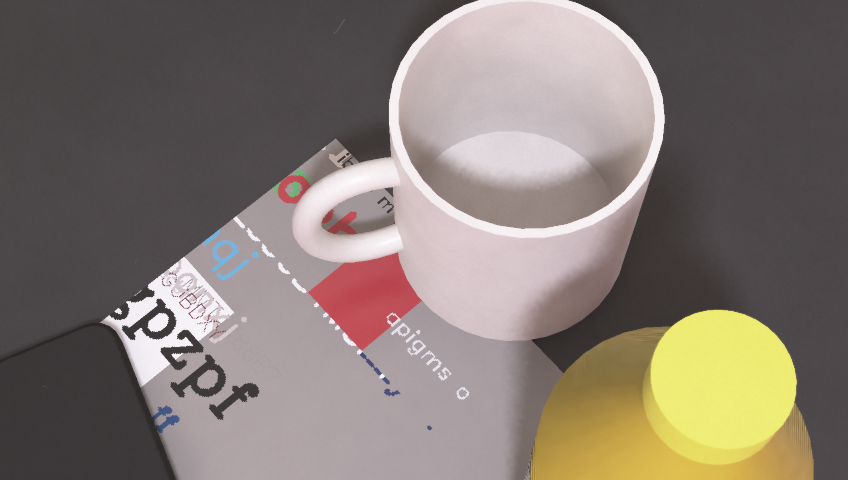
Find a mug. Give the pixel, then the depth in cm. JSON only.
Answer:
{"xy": [507, 157], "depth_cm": 55.3}

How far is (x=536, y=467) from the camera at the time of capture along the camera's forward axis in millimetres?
358

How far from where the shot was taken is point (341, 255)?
0.51 m

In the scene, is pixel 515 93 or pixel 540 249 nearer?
pixel 540 249

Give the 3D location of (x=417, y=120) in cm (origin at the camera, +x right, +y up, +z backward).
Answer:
(-0.2, 4.2, -50.7)

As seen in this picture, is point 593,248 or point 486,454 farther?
point 486,454

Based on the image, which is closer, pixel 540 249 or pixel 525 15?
pixel 540 249

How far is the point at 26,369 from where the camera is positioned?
51.7cm

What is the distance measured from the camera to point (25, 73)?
0.57 metres

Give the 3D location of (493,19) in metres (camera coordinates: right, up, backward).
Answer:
(0.023, 0.073, -0.481)

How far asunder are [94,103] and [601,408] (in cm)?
30.4

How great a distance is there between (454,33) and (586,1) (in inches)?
4.92

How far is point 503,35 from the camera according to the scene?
491mm

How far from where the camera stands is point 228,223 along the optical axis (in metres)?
0.55

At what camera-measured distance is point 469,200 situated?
21.51 inches

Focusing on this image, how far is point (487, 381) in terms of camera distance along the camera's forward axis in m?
0.52

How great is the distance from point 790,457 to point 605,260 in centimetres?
15.6

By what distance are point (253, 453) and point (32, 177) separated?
142 millimetres
